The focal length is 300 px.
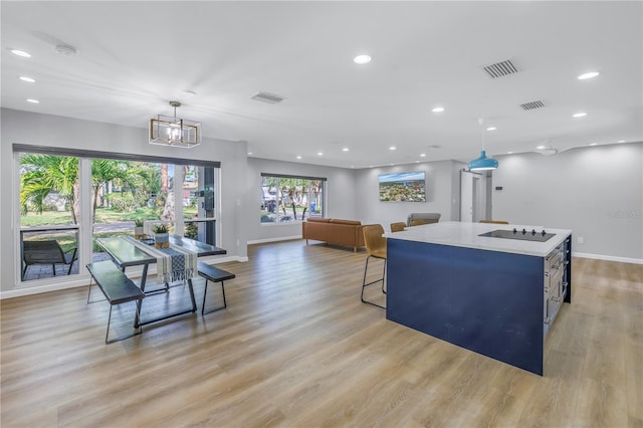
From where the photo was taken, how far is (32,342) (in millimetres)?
2691

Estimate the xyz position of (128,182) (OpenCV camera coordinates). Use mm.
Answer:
(-3208, -525, 5059)

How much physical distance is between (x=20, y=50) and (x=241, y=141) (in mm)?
3696

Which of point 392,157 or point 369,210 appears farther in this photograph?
point 369,210

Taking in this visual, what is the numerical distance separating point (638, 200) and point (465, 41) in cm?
627

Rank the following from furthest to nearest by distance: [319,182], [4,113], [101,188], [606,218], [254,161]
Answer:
[319,182] → [254,161] → [606,218] → [101,188] → [4,113]

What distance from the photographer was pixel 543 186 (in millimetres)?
6910

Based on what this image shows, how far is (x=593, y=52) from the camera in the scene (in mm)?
2373

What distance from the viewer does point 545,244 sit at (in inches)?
98.5

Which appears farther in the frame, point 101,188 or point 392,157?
point 392,157

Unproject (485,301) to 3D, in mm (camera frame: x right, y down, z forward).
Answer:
(1341, 718, 2490)

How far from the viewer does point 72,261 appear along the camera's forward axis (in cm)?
446

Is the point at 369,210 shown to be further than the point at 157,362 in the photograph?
Yes

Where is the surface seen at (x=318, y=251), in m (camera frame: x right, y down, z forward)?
(-0.06, 0.89, 7.23)

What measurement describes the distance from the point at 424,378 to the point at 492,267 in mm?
1014

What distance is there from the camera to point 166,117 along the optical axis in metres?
4.20

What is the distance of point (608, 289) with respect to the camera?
423cm

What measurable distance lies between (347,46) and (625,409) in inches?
118

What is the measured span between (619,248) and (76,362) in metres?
8.71

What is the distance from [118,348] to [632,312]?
5247 mm

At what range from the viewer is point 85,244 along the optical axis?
4516 mm

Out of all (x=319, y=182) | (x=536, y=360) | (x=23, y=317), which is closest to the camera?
(x=536, y=360)

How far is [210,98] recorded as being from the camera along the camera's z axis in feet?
11.6
